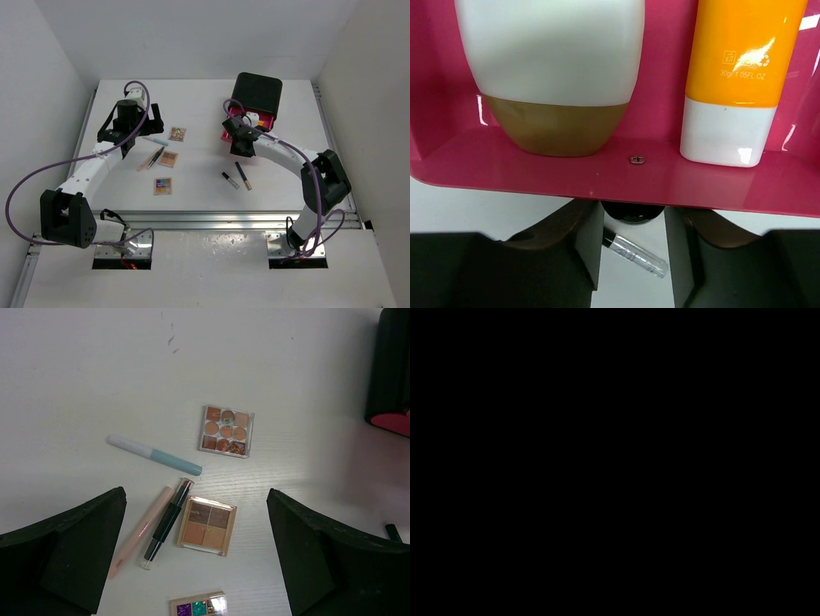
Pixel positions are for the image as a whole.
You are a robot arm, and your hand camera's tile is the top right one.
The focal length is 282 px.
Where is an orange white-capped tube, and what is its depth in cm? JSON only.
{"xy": [742, 60], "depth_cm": 9.5}
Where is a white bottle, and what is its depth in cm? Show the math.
Pixel: (549, 45)
Edges: (468, 61), (639, 61)
Span in the image = 639 - 468 = 171 px
Actual span ≈ 5.7 cm
Depth = focal length × actual span / span in the image = 282 × 5.7 / 171 = 9.4 cm
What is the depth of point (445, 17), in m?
0.101
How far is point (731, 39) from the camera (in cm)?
9.3
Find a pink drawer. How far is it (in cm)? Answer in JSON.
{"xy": [635, 177], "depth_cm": 10.6}
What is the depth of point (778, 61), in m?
0.095
